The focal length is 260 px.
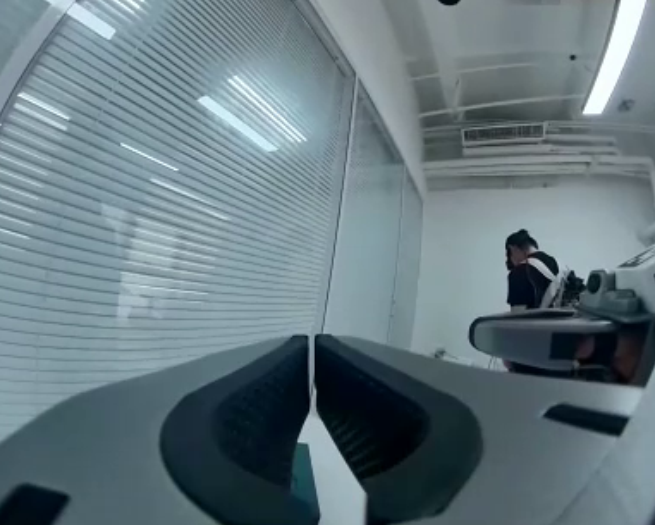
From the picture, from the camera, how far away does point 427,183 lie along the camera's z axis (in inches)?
126.25

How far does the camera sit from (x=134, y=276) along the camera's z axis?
1.449ft

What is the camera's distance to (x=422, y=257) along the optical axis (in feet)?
10.21

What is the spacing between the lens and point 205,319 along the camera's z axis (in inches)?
23.77

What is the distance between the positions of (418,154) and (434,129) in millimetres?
530

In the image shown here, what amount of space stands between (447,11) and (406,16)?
14.48 inches

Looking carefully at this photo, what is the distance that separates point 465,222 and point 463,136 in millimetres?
1050

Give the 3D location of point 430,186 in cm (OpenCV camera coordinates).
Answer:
(136.6, -95.9, 319.2)

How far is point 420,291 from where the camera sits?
306.3 centimetres

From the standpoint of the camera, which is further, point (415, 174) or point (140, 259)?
point (415, 174)

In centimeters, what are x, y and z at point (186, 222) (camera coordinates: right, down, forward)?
(-31.4, -8.1, 52.8)

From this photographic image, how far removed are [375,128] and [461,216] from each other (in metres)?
2.06

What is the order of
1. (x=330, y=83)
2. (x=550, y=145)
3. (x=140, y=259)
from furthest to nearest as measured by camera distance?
(x=550, y=145) > (x=330, y=83) > (x=140, y=259)

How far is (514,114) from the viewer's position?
7.809 ft

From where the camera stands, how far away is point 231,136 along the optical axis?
1.938ft

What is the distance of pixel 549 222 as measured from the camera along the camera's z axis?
2605 mm

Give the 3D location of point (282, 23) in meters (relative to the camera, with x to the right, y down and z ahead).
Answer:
(-0.151, -0.833, 0.668)

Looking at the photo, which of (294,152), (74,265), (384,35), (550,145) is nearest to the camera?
(74,265)

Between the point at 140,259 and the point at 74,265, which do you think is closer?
the point at 74,265

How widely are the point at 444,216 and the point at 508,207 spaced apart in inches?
31.85

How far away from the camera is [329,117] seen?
0.99 meters

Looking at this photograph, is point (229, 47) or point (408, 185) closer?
point (229, 47)

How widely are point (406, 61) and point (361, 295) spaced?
2307mm
